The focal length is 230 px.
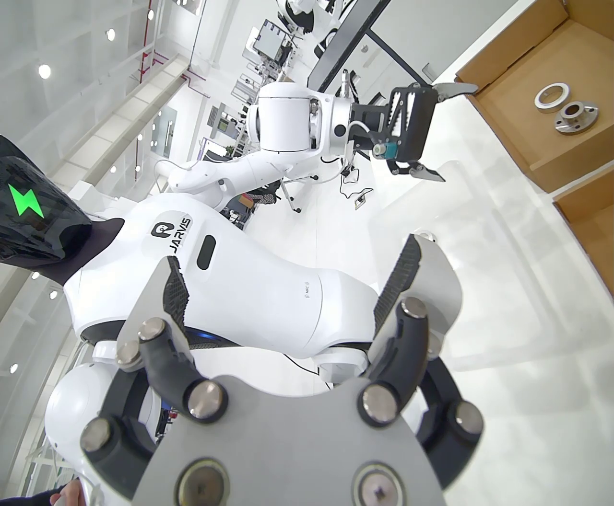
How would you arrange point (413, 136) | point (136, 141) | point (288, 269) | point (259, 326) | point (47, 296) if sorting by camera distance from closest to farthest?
point (413, 136) < point (259, 326) < point (288, 269) < point (47, 296) < point (136, 141)

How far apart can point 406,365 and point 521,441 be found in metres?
0.363

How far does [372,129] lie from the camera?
0.958ft

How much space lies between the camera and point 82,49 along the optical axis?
3605 mm

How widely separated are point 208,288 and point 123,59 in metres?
6.694

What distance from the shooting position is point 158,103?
496.1 centimetres

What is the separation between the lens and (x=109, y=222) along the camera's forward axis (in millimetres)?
418

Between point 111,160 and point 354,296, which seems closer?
point 354,296

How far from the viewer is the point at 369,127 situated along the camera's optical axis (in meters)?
0.292

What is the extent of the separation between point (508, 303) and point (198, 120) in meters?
6.537

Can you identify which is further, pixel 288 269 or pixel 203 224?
pixel 288 269

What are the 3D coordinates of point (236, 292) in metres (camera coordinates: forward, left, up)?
(0.415, 0.105, -0.082)

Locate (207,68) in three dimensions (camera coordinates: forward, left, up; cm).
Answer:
(507.4, 196.6, 406.6)

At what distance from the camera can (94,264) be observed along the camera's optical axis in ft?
1.216

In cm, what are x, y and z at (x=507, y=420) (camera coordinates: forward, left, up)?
(25.9, -27.2, -22.0)

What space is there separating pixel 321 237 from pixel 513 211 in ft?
6.728

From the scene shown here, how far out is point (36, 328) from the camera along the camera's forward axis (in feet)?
13.172

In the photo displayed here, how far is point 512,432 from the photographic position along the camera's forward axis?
0.250m

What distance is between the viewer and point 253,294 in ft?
1.428

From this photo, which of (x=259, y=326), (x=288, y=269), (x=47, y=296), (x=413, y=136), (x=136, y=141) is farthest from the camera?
(x=136, y=141)

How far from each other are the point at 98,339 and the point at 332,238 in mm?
1960

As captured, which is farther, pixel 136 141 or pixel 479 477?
pixel 136 141

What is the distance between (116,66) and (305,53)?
3.891m
